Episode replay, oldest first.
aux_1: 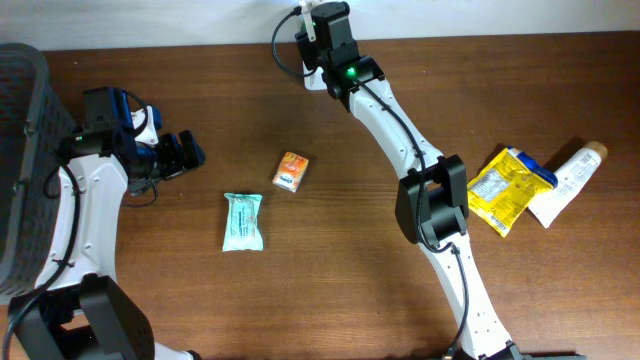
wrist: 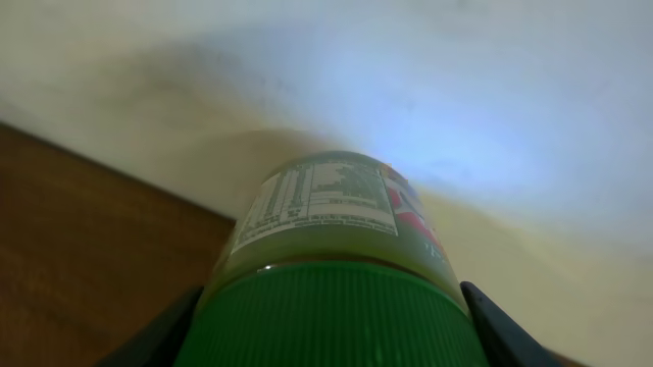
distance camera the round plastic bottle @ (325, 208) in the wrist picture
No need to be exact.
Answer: 8 cm.
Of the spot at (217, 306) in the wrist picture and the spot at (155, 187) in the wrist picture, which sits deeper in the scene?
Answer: The spot at (155, 187) in the wrist picture.
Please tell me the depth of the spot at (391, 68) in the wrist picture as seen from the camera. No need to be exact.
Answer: 14 cm.
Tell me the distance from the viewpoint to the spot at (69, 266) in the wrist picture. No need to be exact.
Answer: 23 cm.
